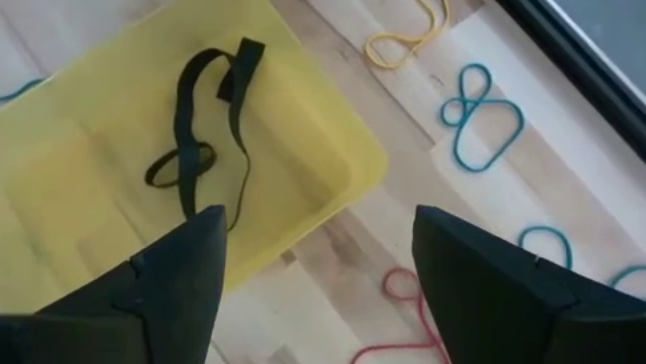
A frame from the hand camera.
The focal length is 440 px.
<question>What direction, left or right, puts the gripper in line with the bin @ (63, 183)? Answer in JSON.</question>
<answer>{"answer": "left"}</answer>
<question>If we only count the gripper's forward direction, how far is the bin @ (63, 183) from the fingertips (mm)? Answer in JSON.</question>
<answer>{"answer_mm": 213}</answer>
